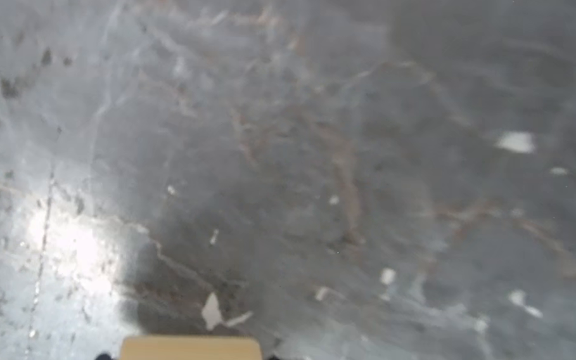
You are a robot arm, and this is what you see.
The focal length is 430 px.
Tell me if the spot at pixel (377, 261) is beyond 70 mm from the camera.
Yes
Am I right that the spot at pixel (483, 12) is closer to the camera than the spot at pixel (422, 262), or not?
Yes
For this image, is the spot at pixel (289, 222) less than 130 mm away from the camera?
Yes
At what distance from the camera does the spot at pixel (475, 194) appear?
105 mm
Quick one: depth of the spot at pixel (292, 348)?
114 mm
Does the spot at pixel (491, 66) sit beyond the 150 mm mark from the camera?
No
Length of the straight line joining the spot at pixel (475, 194) and the spot at pixel (292, 348)?
55 mm
